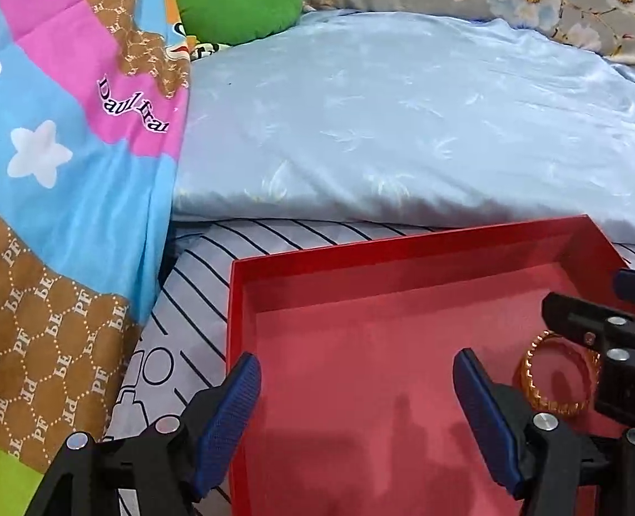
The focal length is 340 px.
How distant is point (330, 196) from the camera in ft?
0.78

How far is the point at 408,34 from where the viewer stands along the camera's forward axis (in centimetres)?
61.6

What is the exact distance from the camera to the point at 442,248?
0.19 metres

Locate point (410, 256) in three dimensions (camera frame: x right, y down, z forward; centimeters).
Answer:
(5.4, -0.1, 19.3)

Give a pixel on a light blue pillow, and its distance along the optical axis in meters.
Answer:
[410, 125], 0.301 meters

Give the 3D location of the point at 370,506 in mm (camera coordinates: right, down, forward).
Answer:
(22, 119, 131)

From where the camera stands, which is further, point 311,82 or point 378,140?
point 311,82

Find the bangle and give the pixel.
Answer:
(526, 375)

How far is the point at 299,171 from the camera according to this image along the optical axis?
252mm

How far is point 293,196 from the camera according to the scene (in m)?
0.24

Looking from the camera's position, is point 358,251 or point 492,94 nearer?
point 358,251

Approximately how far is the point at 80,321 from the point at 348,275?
0.20 metres

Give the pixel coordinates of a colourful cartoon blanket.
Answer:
(20,180)

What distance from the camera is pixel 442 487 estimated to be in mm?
132

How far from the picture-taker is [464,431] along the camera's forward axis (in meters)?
0.15

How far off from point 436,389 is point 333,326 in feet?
0.23

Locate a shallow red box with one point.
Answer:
(242,325)

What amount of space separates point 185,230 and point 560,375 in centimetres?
30.2

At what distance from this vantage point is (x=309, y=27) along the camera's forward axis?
25.91 inches

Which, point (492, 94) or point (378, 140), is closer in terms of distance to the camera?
point (378, 140)

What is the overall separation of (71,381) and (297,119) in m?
0.30
